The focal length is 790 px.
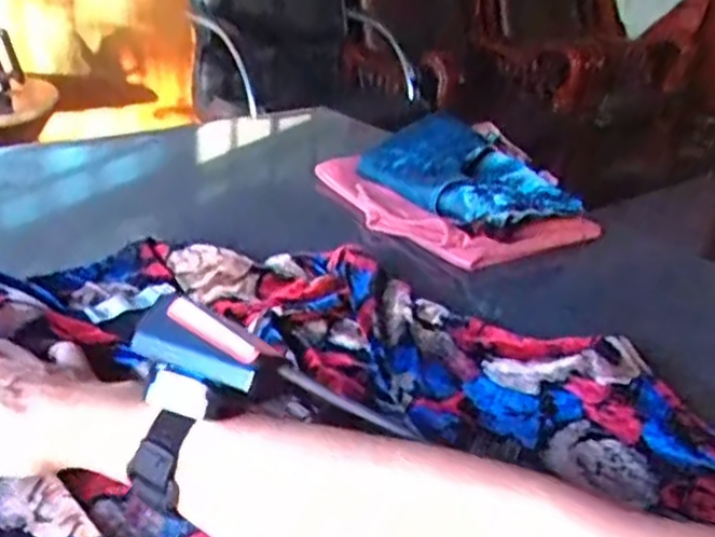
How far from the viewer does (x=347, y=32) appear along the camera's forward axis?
209.5 centimetres

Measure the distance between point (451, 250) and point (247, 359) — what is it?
0.368m

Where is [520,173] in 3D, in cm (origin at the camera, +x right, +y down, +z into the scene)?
(15.8, -9.2, 76.5)

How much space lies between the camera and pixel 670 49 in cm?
210.1

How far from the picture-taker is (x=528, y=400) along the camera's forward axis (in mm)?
500

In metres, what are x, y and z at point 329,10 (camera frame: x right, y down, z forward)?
(-0.072, -0.670, 2.080)

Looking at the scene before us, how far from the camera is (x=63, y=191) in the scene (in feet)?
6.967

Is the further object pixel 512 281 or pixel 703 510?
pixel 512 281

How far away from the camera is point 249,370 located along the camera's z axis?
328mm

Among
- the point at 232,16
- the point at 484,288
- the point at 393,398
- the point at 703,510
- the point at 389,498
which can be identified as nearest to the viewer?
the point at 389,498

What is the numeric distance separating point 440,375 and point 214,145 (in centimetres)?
177.4

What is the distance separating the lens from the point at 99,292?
584 mm

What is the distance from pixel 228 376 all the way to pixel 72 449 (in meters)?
0.104

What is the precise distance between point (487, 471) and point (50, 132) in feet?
6.473

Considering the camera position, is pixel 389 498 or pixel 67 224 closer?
pixel 389 498

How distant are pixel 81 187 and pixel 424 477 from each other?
79.80 inches

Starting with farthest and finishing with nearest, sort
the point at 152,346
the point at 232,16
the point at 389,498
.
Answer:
the point at 232,16, the point at 152,346, the point at 389,498

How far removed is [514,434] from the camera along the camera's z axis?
0.471 metres

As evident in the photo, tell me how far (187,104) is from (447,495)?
1.928 meters

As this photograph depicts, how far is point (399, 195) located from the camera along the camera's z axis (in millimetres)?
747

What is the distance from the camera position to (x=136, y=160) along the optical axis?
216.6 cm

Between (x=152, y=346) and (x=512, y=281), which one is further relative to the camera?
(x=512, y=281)

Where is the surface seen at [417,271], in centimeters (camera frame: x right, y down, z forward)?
(5.5, 0.3, 72.1)
